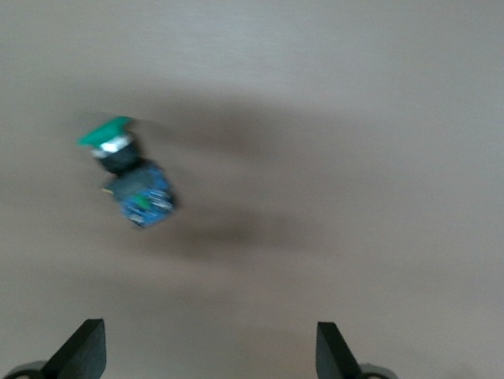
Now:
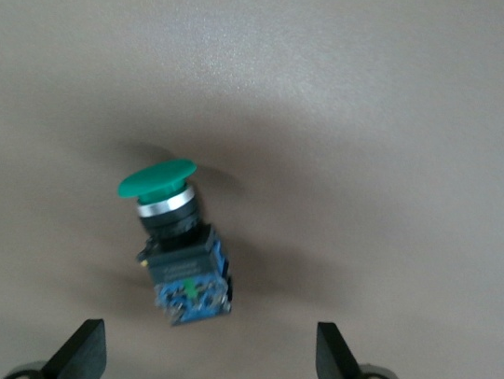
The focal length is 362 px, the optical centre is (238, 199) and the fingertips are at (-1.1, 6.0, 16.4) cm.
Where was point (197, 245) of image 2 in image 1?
[140, 171]
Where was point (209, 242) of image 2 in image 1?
[149, 169]
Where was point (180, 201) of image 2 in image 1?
[122, 144]
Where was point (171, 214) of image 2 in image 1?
[118, 153]
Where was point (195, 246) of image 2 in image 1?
[138, 172]
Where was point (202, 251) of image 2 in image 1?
[144, 175]
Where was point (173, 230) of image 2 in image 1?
[121, 163]
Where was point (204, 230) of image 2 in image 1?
[143, 161]
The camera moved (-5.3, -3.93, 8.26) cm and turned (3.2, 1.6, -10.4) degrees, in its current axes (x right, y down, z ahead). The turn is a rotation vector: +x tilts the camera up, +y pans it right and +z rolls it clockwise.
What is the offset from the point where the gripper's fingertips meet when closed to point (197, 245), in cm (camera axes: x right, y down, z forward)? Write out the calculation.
Same point in image 1: (140, 171)
Lens distortion: small
Without the rotation = (140, 171) rotated by (-3.2, -1.6, 10.4) degrees = (134, 173)
Shift in y = 173 - 245 = -72 px
Pixels from centre = 173 - 199 = -26 px
Depth = (focal length * move down - pixels from centre * move ahead) / shift = (362 * (-3.93) - (-26) * 8.26) / (-72) = (-1422.66 - (-214.76)) / (-72) = -1207.9 / (-72) = 16.8 cm
Right of the camera = (x - centre x) * depth / focal length = (197 - 238) * 16.8 / 362 = -1.9 cm
Down from the camera = (y - centre y) * depth / focal length = (245 - 199) * 16.8 / 362 = 2.1 cm
Offset = (right, down, depth) - fingertips = (-1.9, 2.1, 16.8) - (-1.1, 6.0, 16.4) = (-0.8, -3.9, 0.4) cm
Would closing now pinch that exact spot? no
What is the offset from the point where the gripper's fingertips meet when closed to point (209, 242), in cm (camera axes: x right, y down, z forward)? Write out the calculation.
Same point in image 1: (149, 169)
Lens distortion: small
Without the rotation = (149, 169) rotated by (-3.2, -1.6, 10.4) degrees = (144, 173)
Shift in y = 173 - 242 = -69 px
Pixels from centre = 173 - 199 = -26 px
Depth = (focal length * move down - pixels from centre * move ahead) / shift = (362 * (-3.93) - (-26) * 8.26) / (-69) = (-1422.66 - (-214.76)) / (-69) = -1207.9 / (-69) = 17.5 cm
Right of the camera = (x - centre x) * depth / focal length = (209 - 238) * 17.5 / 362 = -1.4 cm
Down from the camera = (y - centre y) * depth / focal length = (242 - 199) * 17.5 / 362 = 2.1 cm
Offset = (right, down, depth) - fingertips = (-1.4, 2.1, 17.5) - (-1.1, 6.0, 16.4) = (-0.3, -3.9, 1.1) cm
Would closing now pinch that exact spot? no
